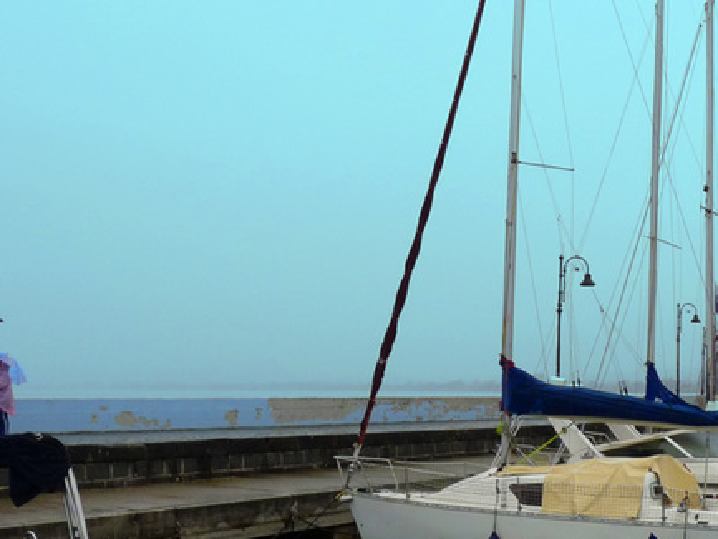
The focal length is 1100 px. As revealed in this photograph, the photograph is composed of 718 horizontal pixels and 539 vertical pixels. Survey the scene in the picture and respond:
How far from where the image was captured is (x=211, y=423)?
2648cm

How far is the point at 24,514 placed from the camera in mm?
14565

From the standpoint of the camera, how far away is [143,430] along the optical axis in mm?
24076

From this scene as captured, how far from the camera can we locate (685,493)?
567 inches

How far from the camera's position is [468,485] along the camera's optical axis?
1604cm

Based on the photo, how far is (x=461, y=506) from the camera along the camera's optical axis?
1494 centimetres

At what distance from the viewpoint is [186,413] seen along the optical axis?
84.2 feet

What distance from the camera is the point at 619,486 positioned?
563 inches

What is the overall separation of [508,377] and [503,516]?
2.13 metres

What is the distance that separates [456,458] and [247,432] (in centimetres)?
519

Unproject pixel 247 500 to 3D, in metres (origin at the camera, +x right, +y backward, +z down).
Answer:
(-1.65, -16.86, 3.51)

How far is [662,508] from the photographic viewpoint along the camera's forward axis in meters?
14.2

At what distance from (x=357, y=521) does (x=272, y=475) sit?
5977 millimetres

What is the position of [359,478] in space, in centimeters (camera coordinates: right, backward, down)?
(1, -1924, 366)

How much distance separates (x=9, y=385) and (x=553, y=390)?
8241 mm

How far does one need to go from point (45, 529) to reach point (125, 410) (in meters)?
9.95

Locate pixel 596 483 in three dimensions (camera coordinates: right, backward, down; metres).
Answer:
(3.19, -14.47, 2.89)
